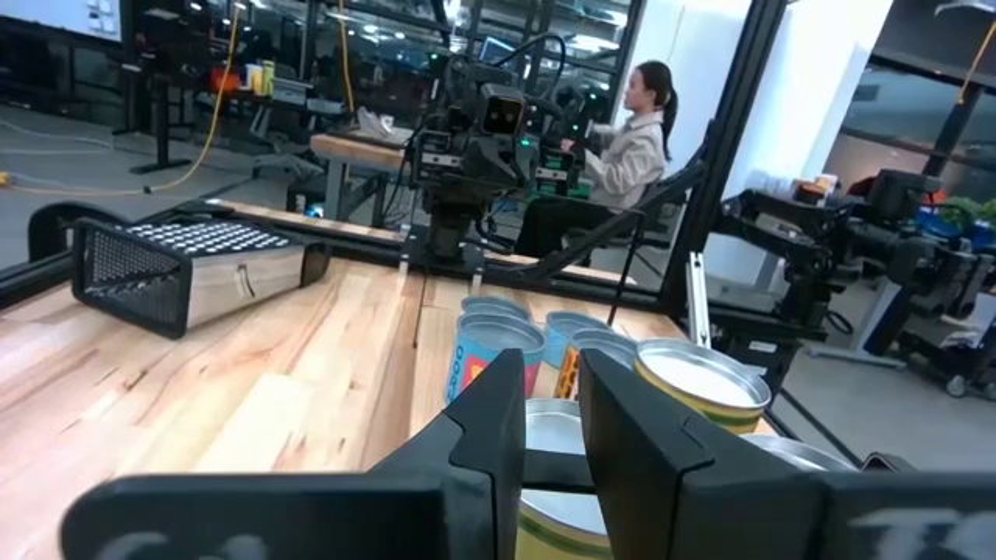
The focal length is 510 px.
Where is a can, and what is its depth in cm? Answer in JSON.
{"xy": [693, 372], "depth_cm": 25.3}
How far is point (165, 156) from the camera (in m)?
3.711
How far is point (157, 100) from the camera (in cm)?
359.1
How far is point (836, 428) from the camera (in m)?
2.470
